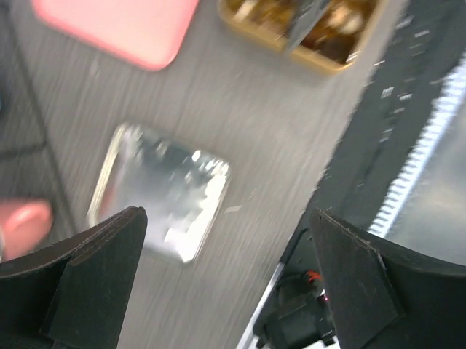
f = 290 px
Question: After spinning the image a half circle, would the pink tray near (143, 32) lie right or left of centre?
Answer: Right.

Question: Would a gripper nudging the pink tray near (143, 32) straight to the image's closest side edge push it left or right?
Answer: Left.

